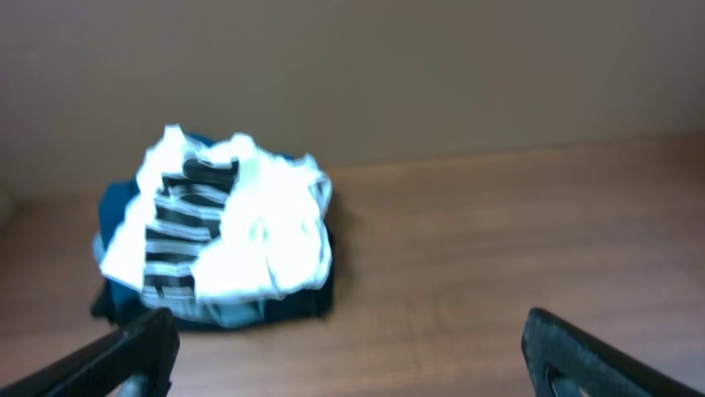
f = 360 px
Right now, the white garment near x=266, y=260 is thirty-one centimetres from the gripper tips.
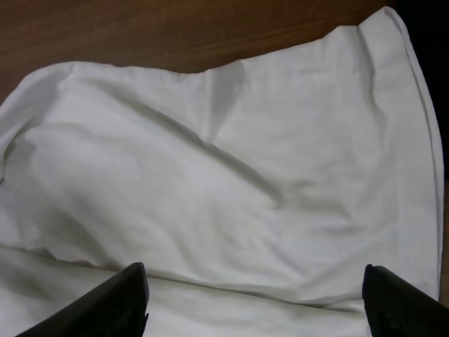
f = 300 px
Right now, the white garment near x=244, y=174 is seventeen centimetres from the gripper tips.
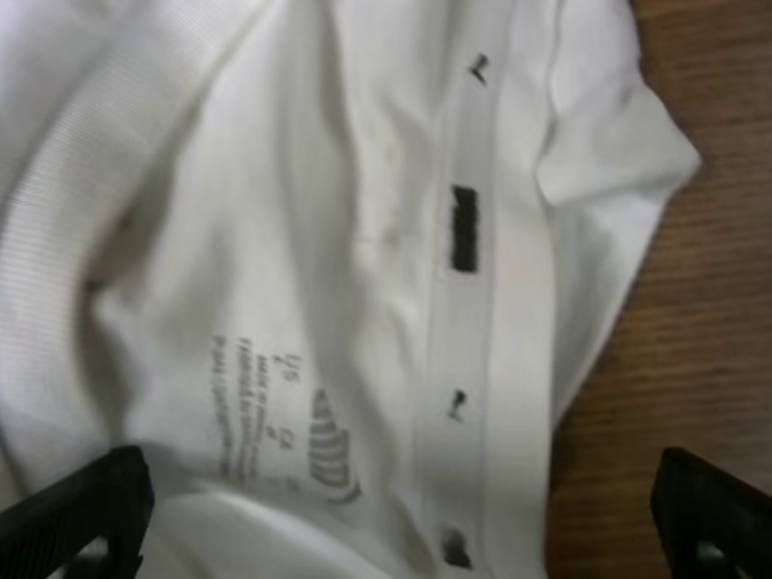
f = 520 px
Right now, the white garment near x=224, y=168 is seven centimetres from the gripper tips.
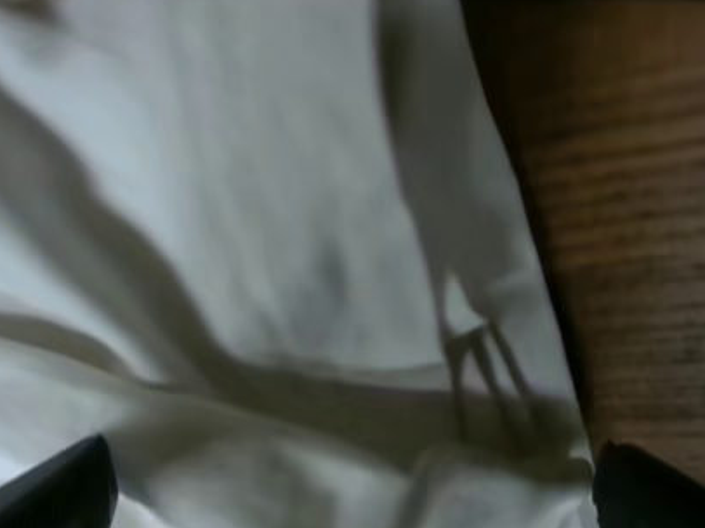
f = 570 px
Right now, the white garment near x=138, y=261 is six centimetres from the gripper tips.
